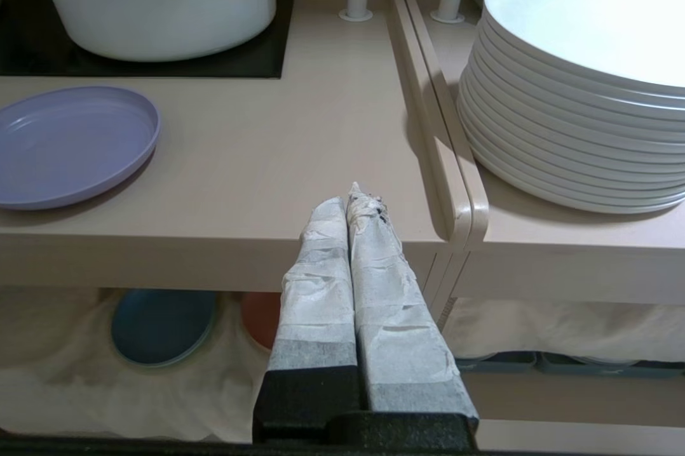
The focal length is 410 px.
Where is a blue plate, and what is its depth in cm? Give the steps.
Pixel: (162, 317)
Edges: (111, 328), (210, 328)
Size in pixels = 210 - 111 = 99 px
Real size: about 17.6 cm
Depth = focal length * real size / size in pixels = 410 * 17.6 / 99 = 72.9 cm
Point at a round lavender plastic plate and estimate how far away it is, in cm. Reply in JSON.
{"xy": [54, 148], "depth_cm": 38.3}
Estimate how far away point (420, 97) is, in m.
0.409
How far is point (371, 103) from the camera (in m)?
0.436
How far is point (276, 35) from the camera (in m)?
0.544
